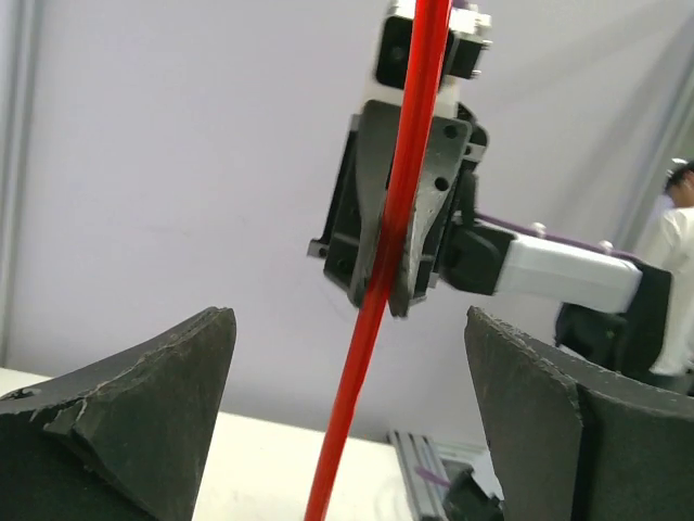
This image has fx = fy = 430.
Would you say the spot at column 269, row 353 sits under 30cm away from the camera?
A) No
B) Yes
A) No
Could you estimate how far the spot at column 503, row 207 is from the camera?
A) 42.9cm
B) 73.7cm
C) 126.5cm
B) 73.7cm
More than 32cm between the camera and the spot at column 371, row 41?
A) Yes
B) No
A) Yes
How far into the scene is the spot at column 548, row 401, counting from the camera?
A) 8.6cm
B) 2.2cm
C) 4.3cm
A) 8.6cm
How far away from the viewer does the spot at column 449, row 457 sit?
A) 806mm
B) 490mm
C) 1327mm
A) 806mm
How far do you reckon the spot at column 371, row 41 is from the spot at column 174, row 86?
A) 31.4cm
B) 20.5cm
A) 31.4cm
